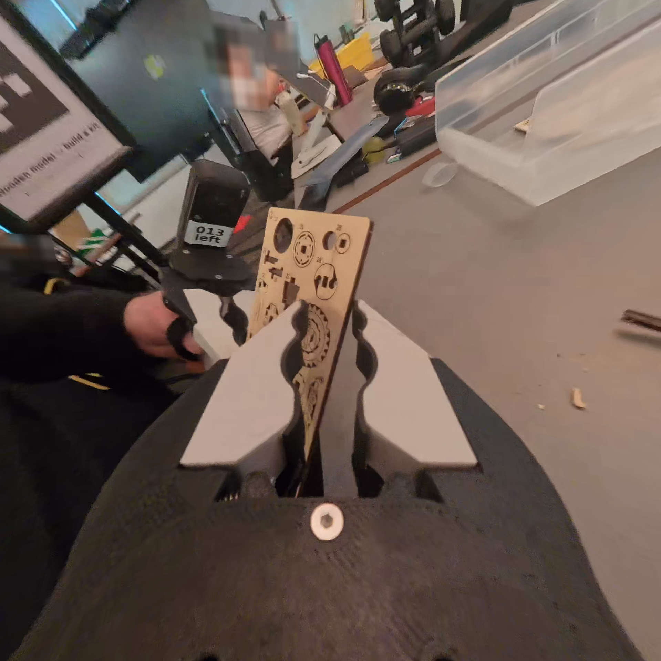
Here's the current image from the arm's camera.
<question>From where this photo was taken, how far away is pixel (331, 374)?</question>
<answer>0.146 m.</answer>
<question>Please tell me the depth of pixel (345, 161) as seen from the camera.</question>
<answer>0.539 m.</answer>
<question>Depth of pixel (313, 540) from the viewer?</question>
<answer>0.047 m.</answer>
<question>Which object, pixel (660, 392) or pixel (402, 298), has more distance to the camera?</question>
<answer>Pixel (402, 298).</answer>
<question>Estimate how far pixel (338, 428) lies from pixel (345, 161) in the physical scene.</question>
<answer>0.515 m.</answer>
<question>In this image, is pixel (553, 169) over 0.2 m away from the camera? Yes or no?</question>
<answer>Yes.</answer>
<question>Report the depth value at pixel (338, 428).</question>
<answer>0.230 m.</answer>
